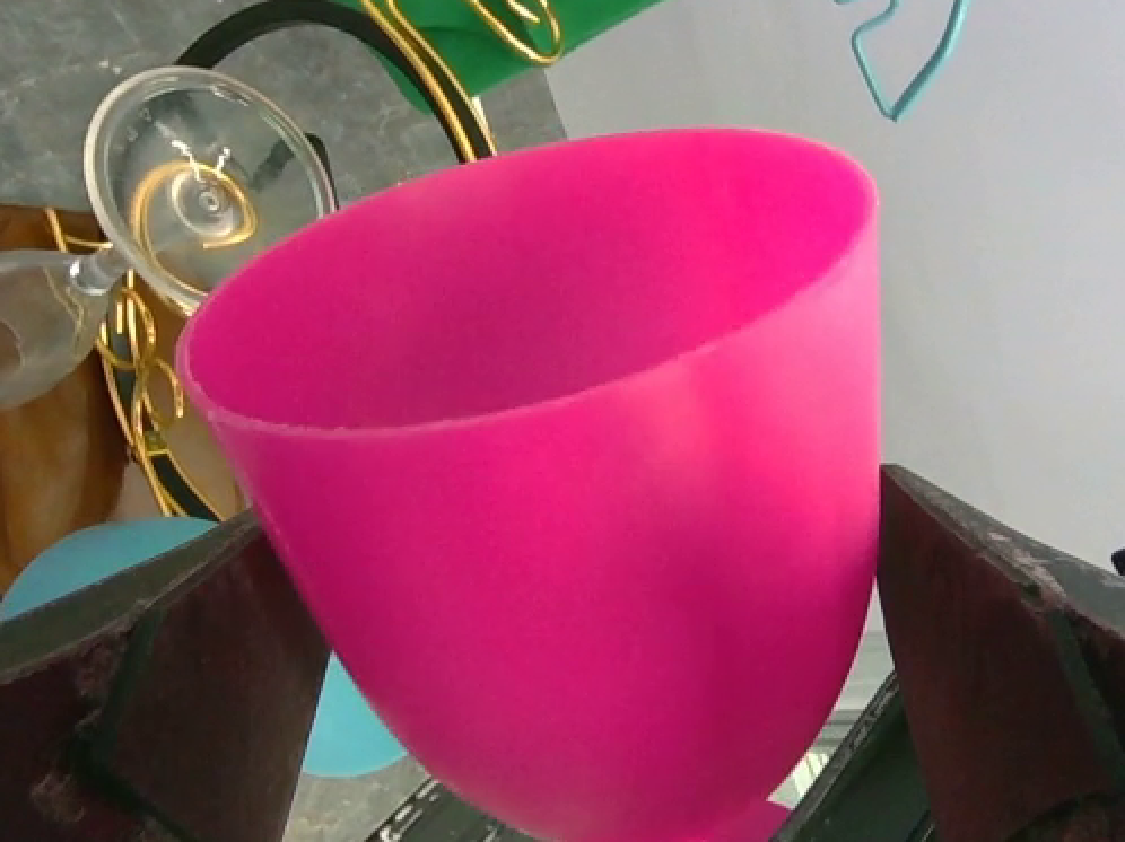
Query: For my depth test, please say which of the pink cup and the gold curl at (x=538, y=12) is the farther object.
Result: The gold curl.
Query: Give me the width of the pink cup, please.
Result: Approx. 72 mm.
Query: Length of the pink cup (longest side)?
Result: Approx. 101 mm.
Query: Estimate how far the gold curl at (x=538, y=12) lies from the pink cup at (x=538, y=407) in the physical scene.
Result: Approx. 487 mm.
